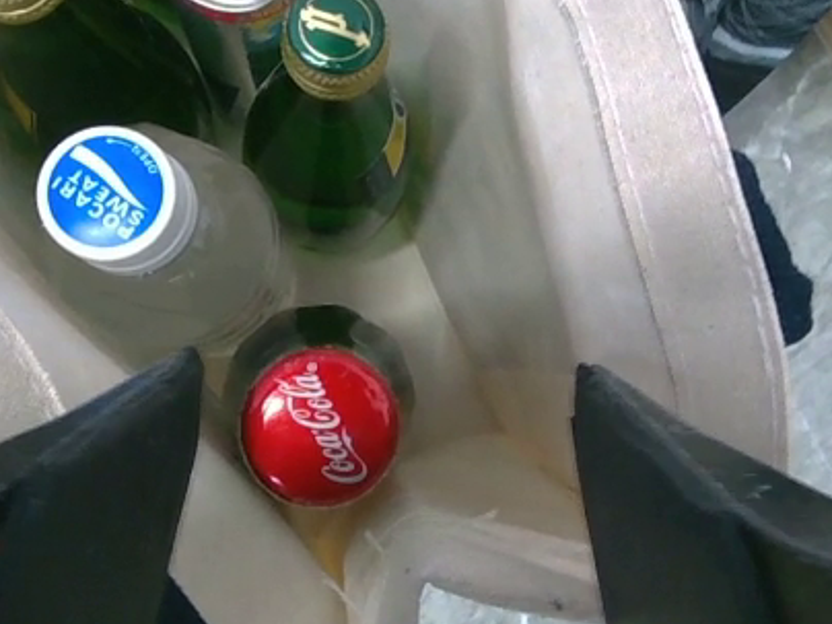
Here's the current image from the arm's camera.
A gripper starting at the camera moves straight at a fixed speed. Which of the dark bottle at (83, 60) or the red-capped cola bottle at (322, 390) takes less time to reach?
A. the dark bottle
B. the red-capped cola bottle
Answer: B
Were both items moved onto the same ray from the camera without changing their distances, which would be the occluder, the red-capped cola bottle at (322, 390) or the dark bottle at (83, 60)?
A. the dark bottle
B. the red-capped cola bottle
Answer: B
With the camera turning leftward, would whatever is at the centre of the current view leave the shot earlier or later than the bag at (581, 235)?
A. later
B. earlier
Answer: A
If y coordinates were measured upward from the bottom edge of the photo, which of the white cap at (116, 198) or the red-capped cola bottle at (322, 390) would have the smaller y?
A. the white cap
B. the red-capped cola bottle
Answer: B
Which way does the red-capped cola bottle at (322, 390) slide in the picture if it's pulled toward the dark bottle at (83, 60), left or right?
A. right
B. left
Answer: B
Which side of the dark bottle at (83, 60) is the inner side, facing the red-capped cola bottle at (322, 390), in the image, right or left?
A. left
B. right
Answer: B
